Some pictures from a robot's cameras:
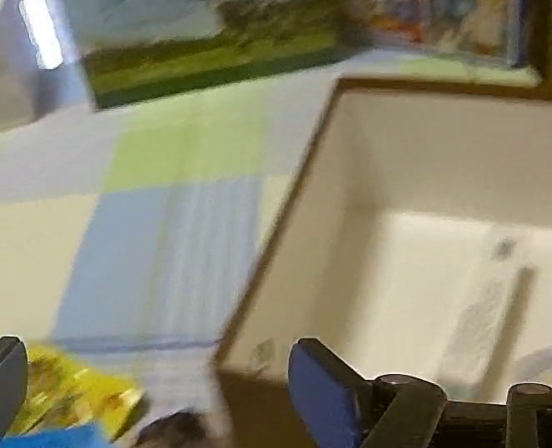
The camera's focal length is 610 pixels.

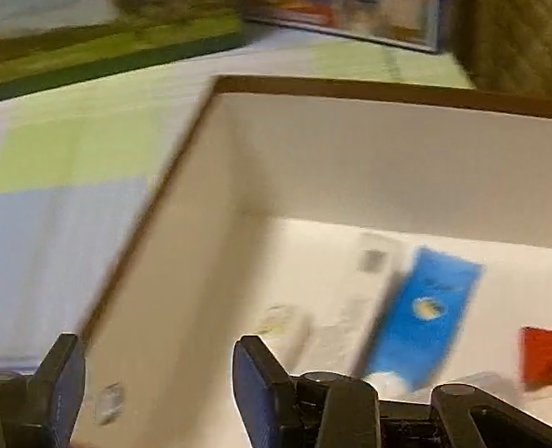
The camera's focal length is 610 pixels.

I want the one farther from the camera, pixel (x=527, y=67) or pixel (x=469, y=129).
pixel (x=527, y=67)
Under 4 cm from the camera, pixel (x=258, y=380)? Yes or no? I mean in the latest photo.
No
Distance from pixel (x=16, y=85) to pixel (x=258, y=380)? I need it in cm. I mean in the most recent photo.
55.7
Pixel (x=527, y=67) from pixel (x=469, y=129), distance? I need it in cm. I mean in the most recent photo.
40.2
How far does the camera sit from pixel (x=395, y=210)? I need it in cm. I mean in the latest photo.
41.5
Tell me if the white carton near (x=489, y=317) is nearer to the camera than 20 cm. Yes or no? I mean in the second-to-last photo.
No
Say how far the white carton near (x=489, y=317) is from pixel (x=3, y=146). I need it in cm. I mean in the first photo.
51.8
